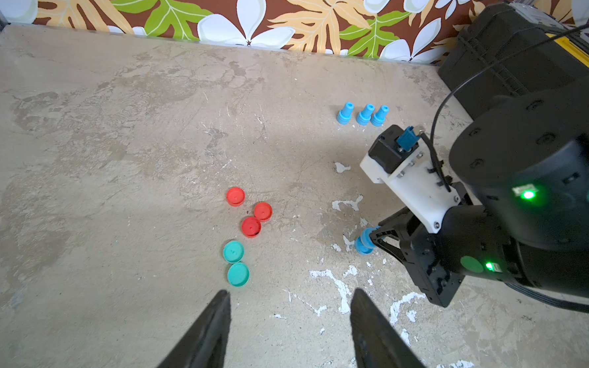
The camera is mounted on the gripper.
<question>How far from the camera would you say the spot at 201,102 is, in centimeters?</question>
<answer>The spot at 201,102 sits about 39.8 centimeters away.</answer>
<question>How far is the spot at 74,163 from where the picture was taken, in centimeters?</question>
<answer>Estimated at 29.6 centimeters.</answer>
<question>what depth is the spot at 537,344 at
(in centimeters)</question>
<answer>Maybe 32.4 centimeters.</answer>
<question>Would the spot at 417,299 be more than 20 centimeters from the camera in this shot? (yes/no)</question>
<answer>yes</answer>
